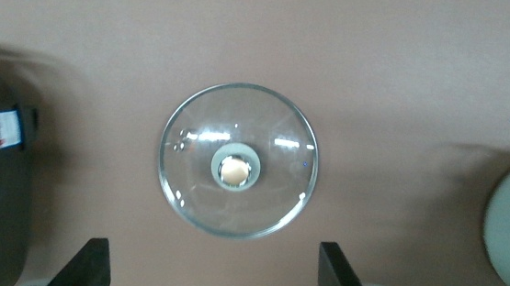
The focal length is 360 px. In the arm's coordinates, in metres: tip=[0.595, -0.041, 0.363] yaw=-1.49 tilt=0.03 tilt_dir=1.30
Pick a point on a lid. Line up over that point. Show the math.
Lid: at (239, 155)
Spot straight below the gripper: (237, 152)
Offset right in the image ≈ 0.004 m
Offset up in the image ≈ -0.004 m
Image right, in the arm's axes = (cos(yaw), sin(yaw)) = (cos(-1.49), sin(-1.49)) = (0.081, -0.997)
Image up, in the arm's axes = (-sin(yaw), cos(yaw)) = (0.997, 0.081)
Move = offset right × image right + offset up × image up = 0.004 × (0.081, -0.997) + (-0.004) × (0.997, 0.081) = (-0.004, -0.004) m
Target = tip + move = (0.595, -0.041) + (-0.004, -0.004) = (0.591, -0.045) m
Length of the move = √((-0.004)² + (-0.004)²) = 0.006 m
Lined up before moving (within 0.02 m)? 0.006 < 0.02, so yes
